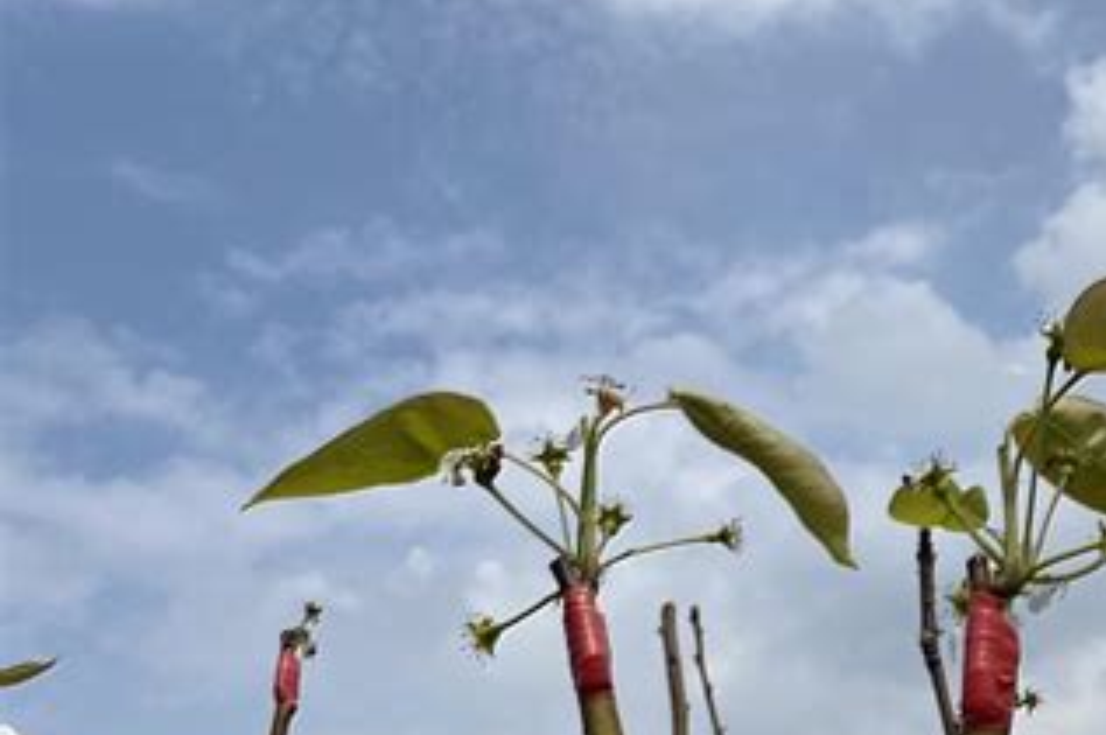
the red grafting tape at pixel column 988, row 663 size along longest axis = 4.1 cm
Distance (the red grafting tape at pixel column 988, row 663, the young green leaf at pixel column 386, row 449) = 19.9 cm
the red grafting tape at pixel column 988, row 663 width (real) = 1.6 cm
camera depth of the young green leaf at pixel column 386, row 449 = 89.6 cm
lens-to-red grafting tape at pixel column 988, row 663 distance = 87.9 cm
